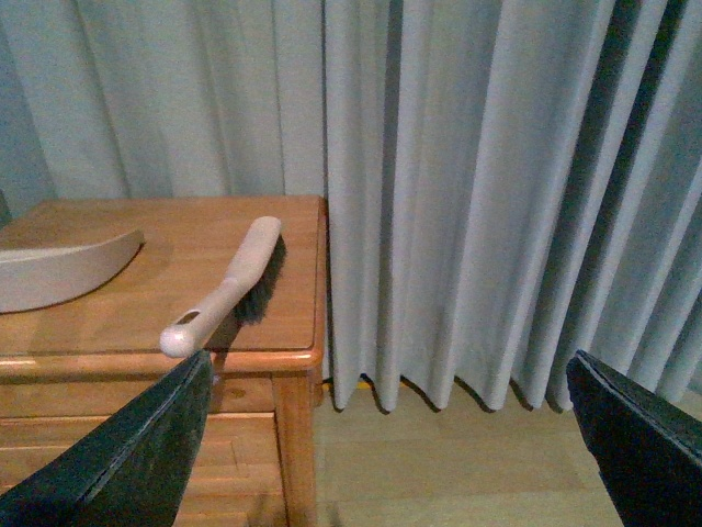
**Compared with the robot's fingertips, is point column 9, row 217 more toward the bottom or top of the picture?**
Top.

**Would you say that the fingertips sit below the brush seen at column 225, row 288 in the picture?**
Yes.

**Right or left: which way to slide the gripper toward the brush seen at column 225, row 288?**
Left.

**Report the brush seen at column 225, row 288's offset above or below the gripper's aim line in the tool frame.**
13.9 centimeters down.

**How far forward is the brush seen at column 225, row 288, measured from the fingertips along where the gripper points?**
Approx. 25.1 centimeters.

